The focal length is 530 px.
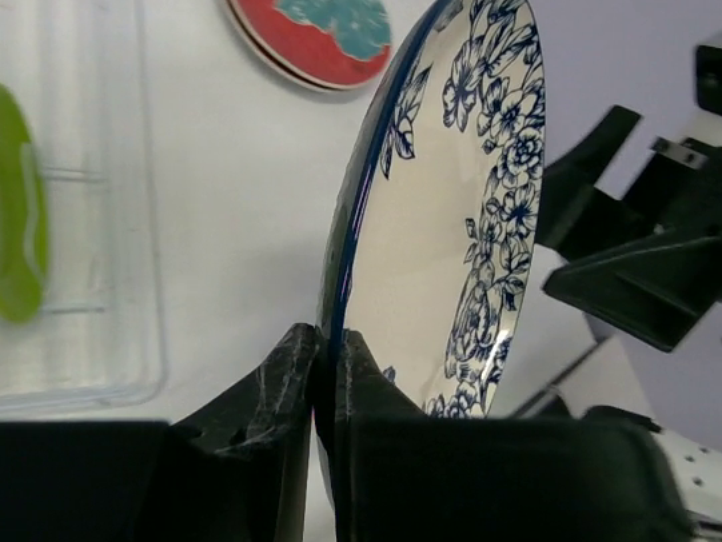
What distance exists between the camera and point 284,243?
52.9 cm

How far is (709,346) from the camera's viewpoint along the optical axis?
72.9cm

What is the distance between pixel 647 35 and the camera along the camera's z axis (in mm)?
675

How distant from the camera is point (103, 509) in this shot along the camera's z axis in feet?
0.100

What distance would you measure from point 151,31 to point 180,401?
354mm

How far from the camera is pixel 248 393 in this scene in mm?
93

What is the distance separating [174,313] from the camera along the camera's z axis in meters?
0.444

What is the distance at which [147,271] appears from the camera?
44.1cm

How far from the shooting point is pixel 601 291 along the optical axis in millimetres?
270

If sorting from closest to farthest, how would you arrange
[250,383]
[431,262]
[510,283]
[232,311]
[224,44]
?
[250,383] → [431,262] → [510,283] → [232,311] → [224,44]

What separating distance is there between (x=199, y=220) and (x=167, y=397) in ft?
0.528

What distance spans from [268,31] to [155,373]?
1.218 feet

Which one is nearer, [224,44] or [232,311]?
[232,311]

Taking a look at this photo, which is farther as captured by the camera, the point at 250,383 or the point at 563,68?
the point at 563,68

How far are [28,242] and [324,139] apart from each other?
1.132 ft

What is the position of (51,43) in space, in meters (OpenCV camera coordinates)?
(-0.268, -0.197, 0.444)

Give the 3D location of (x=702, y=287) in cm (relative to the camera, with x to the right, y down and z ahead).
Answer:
(17.5, 0.9, 27.1)

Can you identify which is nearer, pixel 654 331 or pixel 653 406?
pixel 654 331

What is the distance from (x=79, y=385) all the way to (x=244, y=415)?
0.368 meters

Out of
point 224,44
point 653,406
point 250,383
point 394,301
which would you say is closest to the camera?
point 250,383

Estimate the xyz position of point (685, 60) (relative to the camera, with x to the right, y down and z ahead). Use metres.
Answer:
(0.399, -0.259, 0.654)

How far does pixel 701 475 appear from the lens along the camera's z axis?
1.593 feet

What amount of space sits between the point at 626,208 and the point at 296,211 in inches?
12.51
